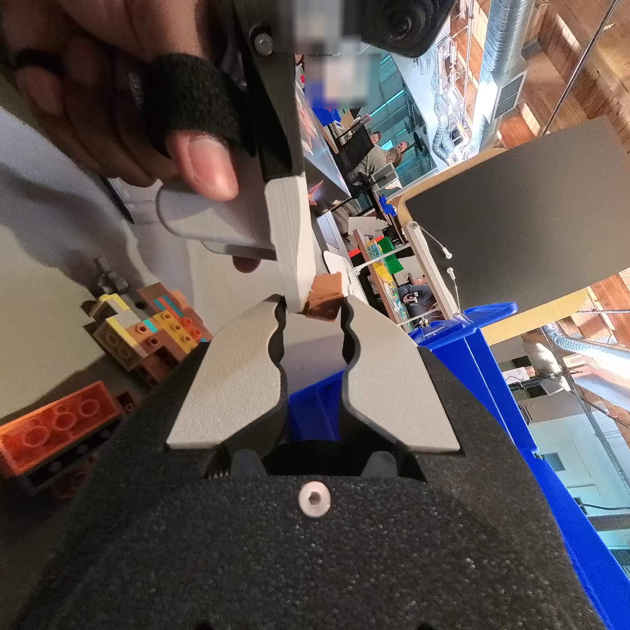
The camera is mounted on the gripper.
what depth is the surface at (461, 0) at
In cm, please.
About 396.4 centimeters from the camera.
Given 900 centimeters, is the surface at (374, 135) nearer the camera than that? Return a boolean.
true
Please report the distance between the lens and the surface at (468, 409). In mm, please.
Depth: 73 millimeters.
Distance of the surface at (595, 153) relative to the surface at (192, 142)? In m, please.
I'd say 0.755 meters.
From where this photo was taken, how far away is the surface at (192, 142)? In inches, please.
It's 3.5 inches away.
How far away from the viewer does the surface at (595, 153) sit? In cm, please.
Somewhere near 50.6 centimeters.
